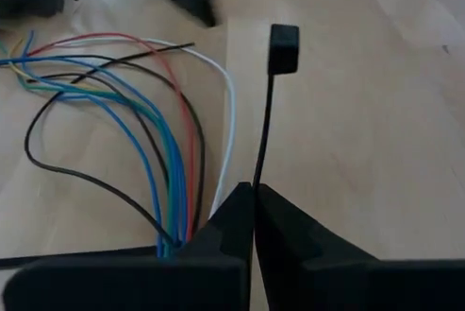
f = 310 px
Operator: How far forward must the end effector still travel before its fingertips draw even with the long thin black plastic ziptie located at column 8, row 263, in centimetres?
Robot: Looks like 1.9 cm.
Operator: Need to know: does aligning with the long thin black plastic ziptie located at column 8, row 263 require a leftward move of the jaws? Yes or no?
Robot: Yes.
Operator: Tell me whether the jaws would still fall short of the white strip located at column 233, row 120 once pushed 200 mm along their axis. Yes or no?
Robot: No.
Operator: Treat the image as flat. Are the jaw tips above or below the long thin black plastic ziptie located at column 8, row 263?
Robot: In the image, the jaw tips are above the long thin black plastic ziptie located at column 8, row 263.
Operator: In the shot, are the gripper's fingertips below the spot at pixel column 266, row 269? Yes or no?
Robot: No.
